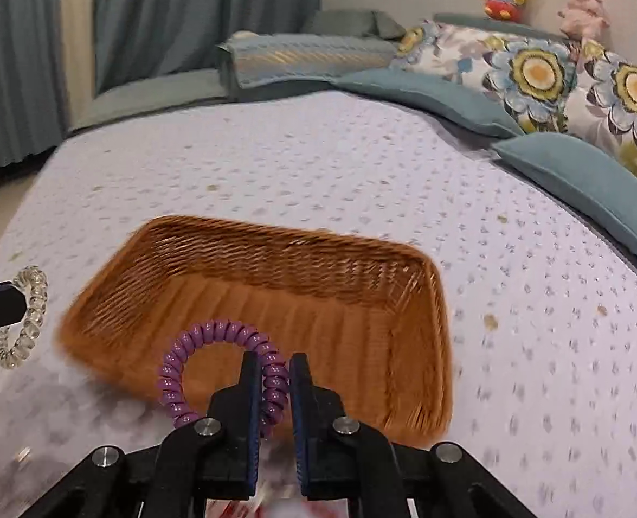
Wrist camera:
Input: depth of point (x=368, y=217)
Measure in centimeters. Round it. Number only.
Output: 45
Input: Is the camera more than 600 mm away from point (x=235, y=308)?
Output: No
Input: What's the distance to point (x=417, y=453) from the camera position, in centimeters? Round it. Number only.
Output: 7
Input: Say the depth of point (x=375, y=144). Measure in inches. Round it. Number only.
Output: 28
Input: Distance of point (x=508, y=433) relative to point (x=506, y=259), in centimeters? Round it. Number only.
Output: 26
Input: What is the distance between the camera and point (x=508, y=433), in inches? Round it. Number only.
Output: 8
